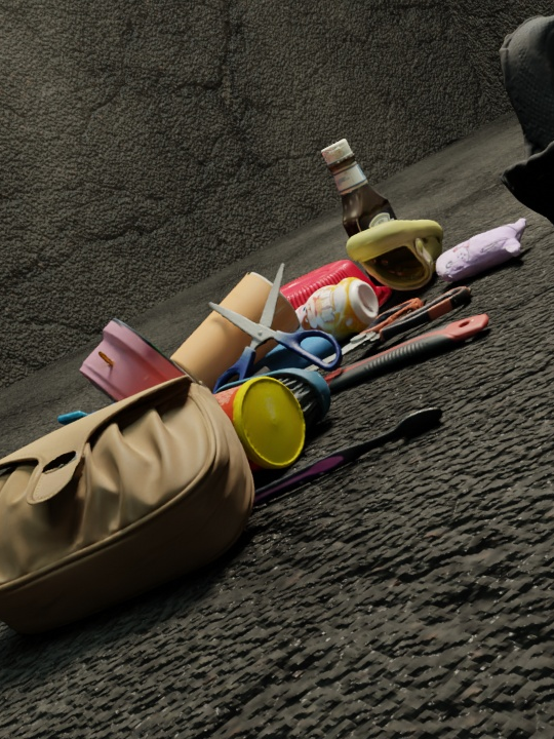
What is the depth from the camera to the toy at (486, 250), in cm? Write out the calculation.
Edge pixels: (435, 266), (526, 226)
True span parallel to the image plane ≈ 10.9 cm
Span in pixels = √((526 − 435)² + (266 − 226)²) = 99 px
Focal length ≈ 940 px
Distance = focal length × true span / span in pixels = 940 × 10.9 / 99 = 103.5 cm
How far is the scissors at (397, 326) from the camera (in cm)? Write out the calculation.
Edge pixels: (340, 348), (469, 287)
True span parallel to the image plane ≈ 14.3 cm
Span in pixels = √((469 − 340)² + (348 − 287)²) = 143 px
Distance = focal length × true span / span in pixels = 940 × 14.3 / 143 = 94.0 cm
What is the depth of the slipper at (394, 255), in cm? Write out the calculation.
Edge pixels: (346, 250), (442, 250)
True span parallel to the image plane ≈ 11.6 cm
Span in pixels = 442 − 346 = 96 px
Distance = focal length × true span / span in pixels = 940 × 11.6 / 96 = 113.6 cm
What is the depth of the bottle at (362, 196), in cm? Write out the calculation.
Edge pixels: (335, 142), (372, 227)
True span parallel to the image plane ≈ 12.0 cm
Span in pixels = √((372 − 335)² + (227 − 142)²) = 93 px
Distance = focal length × true span / span in pixels = 940 × 12.0 / 93 = 121.3 cm
